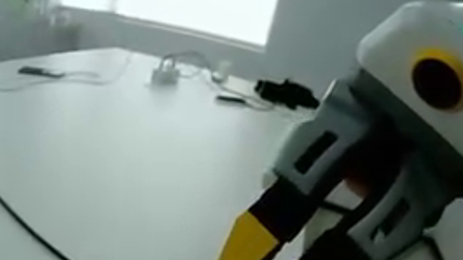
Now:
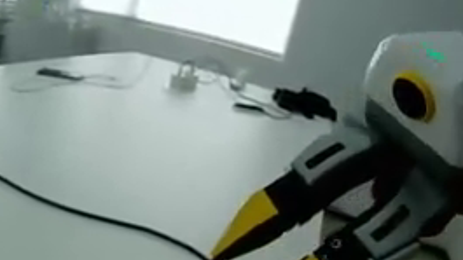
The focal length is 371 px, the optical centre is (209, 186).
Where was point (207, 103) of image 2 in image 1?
[189, 97]
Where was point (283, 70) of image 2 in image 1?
[265, 62]
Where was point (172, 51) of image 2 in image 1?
[153, 46]
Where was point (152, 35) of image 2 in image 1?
[133, 30]
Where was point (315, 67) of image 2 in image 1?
[297, 58]
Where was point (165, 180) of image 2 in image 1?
[148, 176]
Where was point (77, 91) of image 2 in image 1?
[59, 89]
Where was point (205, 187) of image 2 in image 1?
[188, 181]
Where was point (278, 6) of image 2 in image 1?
out of view
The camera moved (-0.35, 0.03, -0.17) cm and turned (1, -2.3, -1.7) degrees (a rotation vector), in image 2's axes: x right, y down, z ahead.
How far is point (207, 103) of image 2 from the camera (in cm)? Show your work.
Same point in image 1: (189, 97)
Lens distortion: small
Corrected for the turn = (189, 97) rotated by (-1, 2.3, 1.7) degrees = (206, 104)
Disparity in x = 206 − 207 = -1 px, too small to triangulate
Depth ≈ 126.5 cm
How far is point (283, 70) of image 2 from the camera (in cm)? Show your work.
Same point in image 1: (265, 62)
Lens distortion: too large to triangulate
Depth ≈ 232.8 cm
